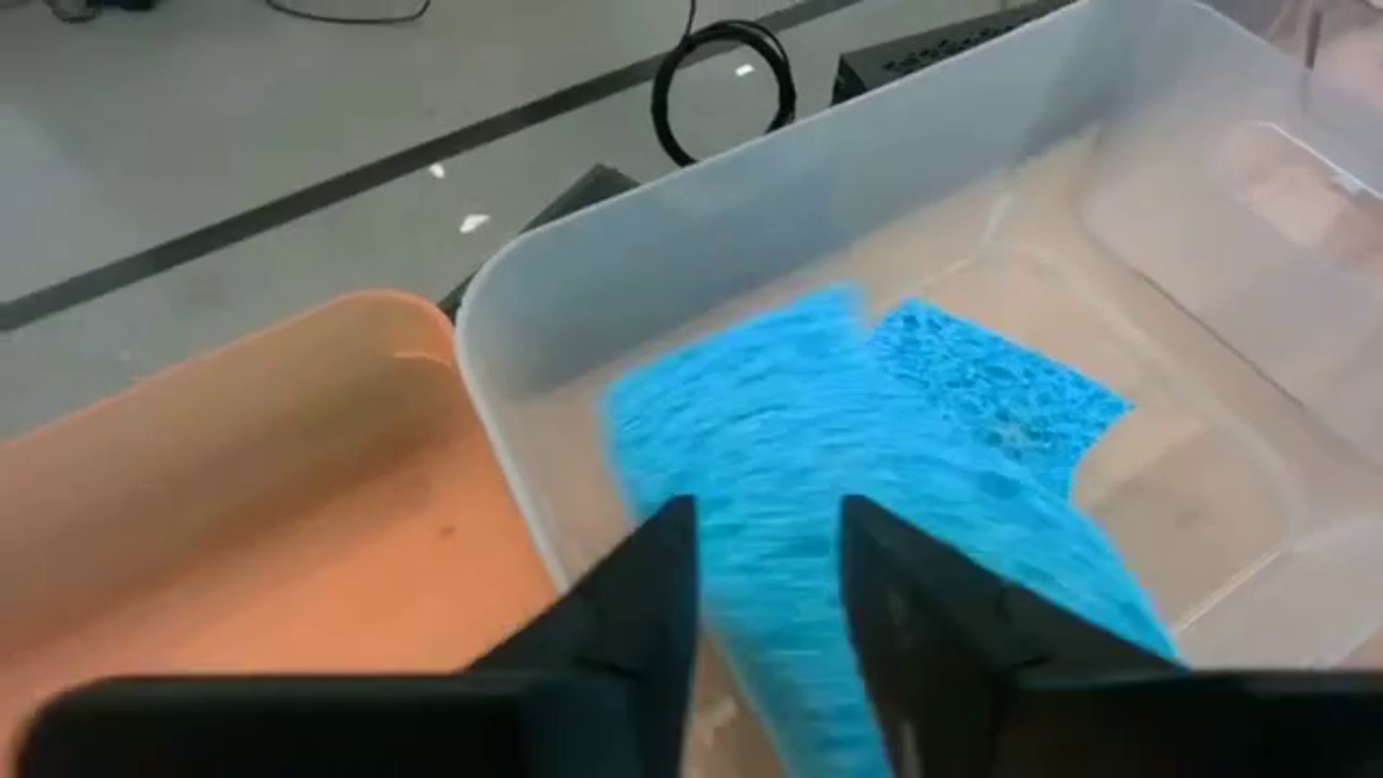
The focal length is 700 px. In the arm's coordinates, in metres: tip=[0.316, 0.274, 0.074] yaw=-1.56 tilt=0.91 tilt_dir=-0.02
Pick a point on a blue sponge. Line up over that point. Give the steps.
Blue sponge: at (755, 467)
Spot straight below the gripper: (748, 565)
Offset right in the image ~ 0.002 m
Offset up in the image ~ 0.020 m
Image right, in the arm's axes = (cos(yaw), sin(yaw)) = (cos(-1.56), sin(-1.56)) = (0.011, -1.000)
Image up, in the arm's axes = (-sin(yaw), cos(yaw)) = (1.000, 0.011)
Move = offset right * image right + offset up * image up = 0.002 * (0.011, -1.000) + 0.020 * (1.000, 0.011) = (0.020, -0.002) m
New position = tip + move = (0.316, 0.274) + (0.020, -0.002) = (0.336, 0.272) m
Length of the move = sqrt(0.020**2 + (-0.002)**2) = 0.02010 m
Lined up before the move (within 0.02 m)? 0.02010 >= 0.02, so no
